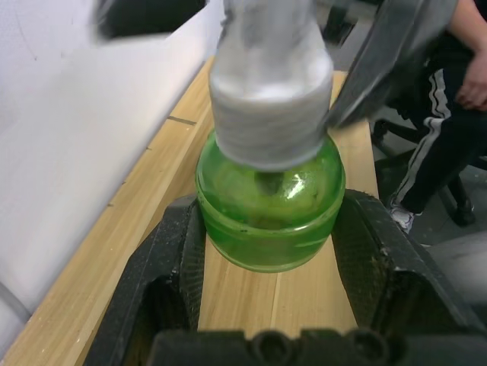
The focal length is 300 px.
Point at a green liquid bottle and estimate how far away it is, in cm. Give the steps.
Pixel: (269, 221)
Opposite edges: (198, 201), (339, 205)
Apparent span = √((339 − 198)² + (205 − 201)²) = 141 px
True span ≈ 3.8 cm
Distance from the camera = focal length × true span / apparent span = 300 × 3.8 / 141 = 8.1 cm
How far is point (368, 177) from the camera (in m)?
0.348
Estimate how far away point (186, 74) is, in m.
0.486
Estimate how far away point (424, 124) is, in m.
0.880
